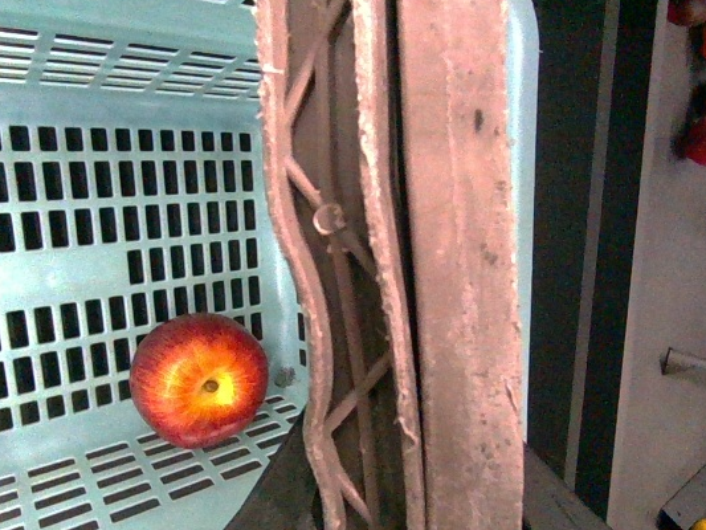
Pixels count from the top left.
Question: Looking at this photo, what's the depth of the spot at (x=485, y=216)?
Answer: From the viewpoint of this photo, the spot at (x=485, y=216) is 67 mm away.

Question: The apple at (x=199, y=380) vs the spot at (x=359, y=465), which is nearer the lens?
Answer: Of the spot at (x=359, y=465) and the apple at (x=199, y=380), the one nearer the lens is the spot at (x=359, y=465).

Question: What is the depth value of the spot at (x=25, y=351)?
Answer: By my estimate, the spot at (x=25, y=351) is 298 mm from the camera.

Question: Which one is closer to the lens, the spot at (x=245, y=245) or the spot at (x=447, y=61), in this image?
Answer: Comparing the spot at (x=245, y=245) with the spot at (x=447, y=61), the nearer to the camera is the spot at (x=447, y=61).

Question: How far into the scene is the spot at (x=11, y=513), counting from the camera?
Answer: The spot at (x=11, y=513) has a depth from the camera of 255 mm.

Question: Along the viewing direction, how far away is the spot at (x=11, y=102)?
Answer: The camera's distance to the spot at (x=11, y=102) comes out to 277 mm.

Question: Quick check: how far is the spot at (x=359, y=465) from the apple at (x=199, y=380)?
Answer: The actual distance between the spot at (x=359, y=465) and the apple at (x=199, y=380) is close to 251 mm.

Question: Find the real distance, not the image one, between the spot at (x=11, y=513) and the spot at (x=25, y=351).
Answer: A string stretched from the spot at (x=11, y=513) to the spot at (x=25, y=351) would measure 88 mm.

